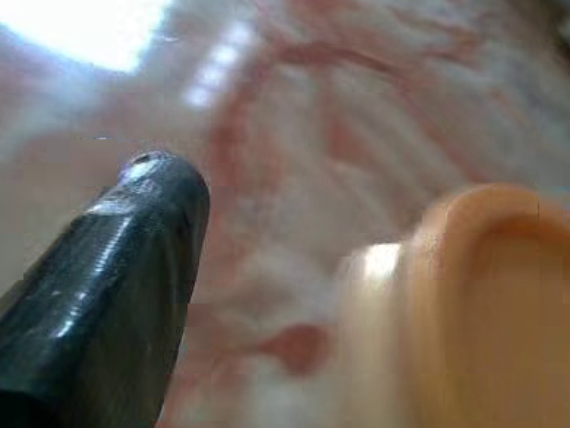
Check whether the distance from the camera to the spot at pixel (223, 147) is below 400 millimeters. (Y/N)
Y
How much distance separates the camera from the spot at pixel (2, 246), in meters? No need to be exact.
0.14
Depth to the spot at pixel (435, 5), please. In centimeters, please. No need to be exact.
42
